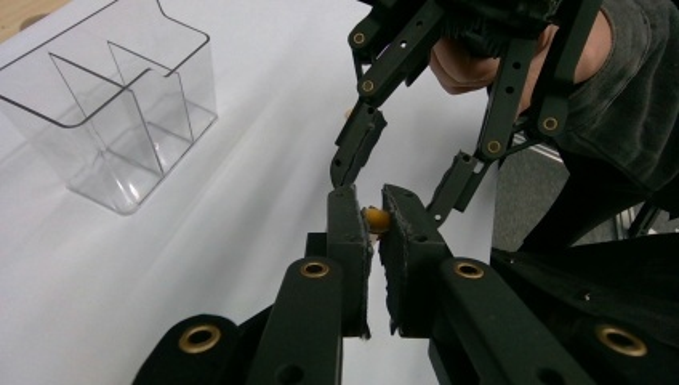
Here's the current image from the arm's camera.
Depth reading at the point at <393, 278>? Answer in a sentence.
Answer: Seen from the camera, the point at <393, 278> lies at a depth of 8.8 cm.
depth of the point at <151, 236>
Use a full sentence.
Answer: The distance from the camera to the point at <151, 236> comes out to 26.4 cm.
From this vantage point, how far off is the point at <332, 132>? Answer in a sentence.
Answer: Measured from the camera, the point at <332, 132> is 35.4 cm away.
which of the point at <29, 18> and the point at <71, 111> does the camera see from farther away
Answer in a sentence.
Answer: Of the pair the point at <29, 18> and the point at <71, 111>, the one farther out is the point at <29, 18>.
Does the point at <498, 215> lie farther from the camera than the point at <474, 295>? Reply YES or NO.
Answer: YES.
